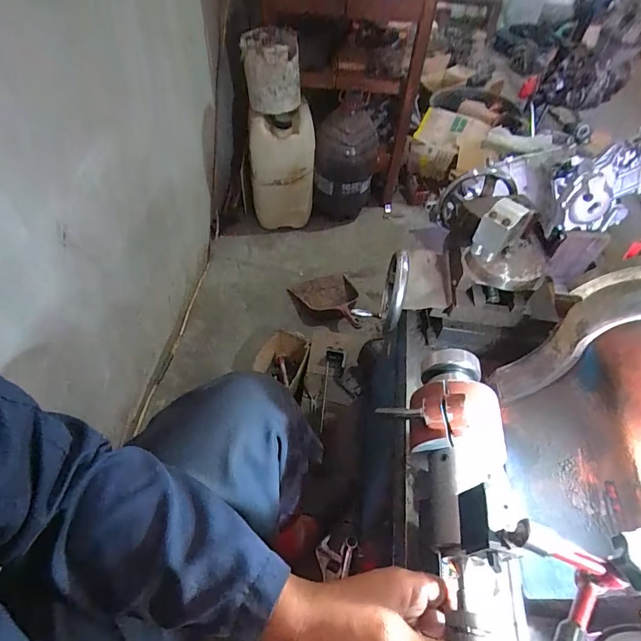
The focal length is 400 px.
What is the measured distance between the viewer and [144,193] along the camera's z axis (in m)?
1.035

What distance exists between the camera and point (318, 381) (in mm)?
1142

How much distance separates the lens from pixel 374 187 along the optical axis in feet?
7.179

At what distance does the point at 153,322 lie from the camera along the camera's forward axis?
1.230m

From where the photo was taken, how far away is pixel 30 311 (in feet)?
2.336

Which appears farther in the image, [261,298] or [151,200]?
[261,298]

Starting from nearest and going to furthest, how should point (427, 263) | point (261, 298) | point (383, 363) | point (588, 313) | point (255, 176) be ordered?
point (588, 313)
point (427, 263)
point (383, 363)
point (261, 298)
point (255, 176)

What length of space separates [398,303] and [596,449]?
334 mm

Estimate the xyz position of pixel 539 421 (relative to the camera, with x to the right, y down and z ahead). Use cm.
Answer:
(27.4, 13.1, 51.0)

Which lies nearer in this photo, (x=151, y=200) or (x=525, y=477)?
(x=525, y=477)

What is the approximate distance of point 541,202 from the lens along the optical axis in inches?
69.22

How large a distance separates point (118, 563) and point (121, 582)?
15 millimetres

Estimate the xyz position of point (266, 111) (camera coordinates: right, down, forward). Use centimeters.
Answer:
(-21.7, -78.3, 164.0)

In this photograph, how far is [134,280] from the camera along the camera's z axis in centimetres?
111.7

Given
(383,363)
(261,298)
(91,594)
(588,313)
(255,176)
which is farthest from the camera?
(255,176)

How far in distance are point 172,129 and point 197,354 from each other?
2.203 ft

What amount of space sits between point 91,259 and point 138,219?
184mm

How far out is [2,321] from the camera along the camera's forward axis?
666mm

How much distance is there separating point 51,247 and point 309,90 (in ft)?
4.251

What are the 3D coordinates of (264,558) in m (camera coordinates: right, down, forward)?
(-0.044, 0.185, 0.289)

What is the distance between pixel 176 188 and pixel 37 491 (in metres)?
1.024

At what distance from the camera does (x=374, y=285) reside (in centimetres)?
160.9

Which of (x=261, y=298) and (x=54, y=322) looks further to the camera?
(x=261, y=298)
